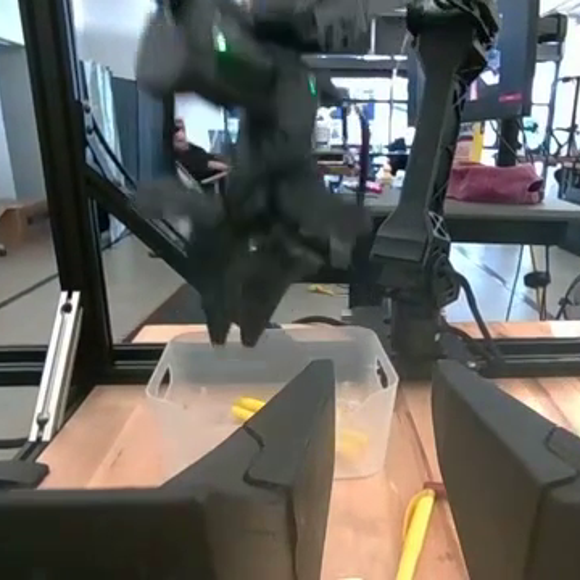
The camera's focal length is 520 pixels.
For the fingertips to meet the yellow marker at column 419, row 508, what sideways, vertical and forward/back shift is required in cm? Roughly is fine. Answer in JSON. Count right and up and forward as positive. -> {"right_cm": 5, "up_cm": -23, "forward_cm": 21}
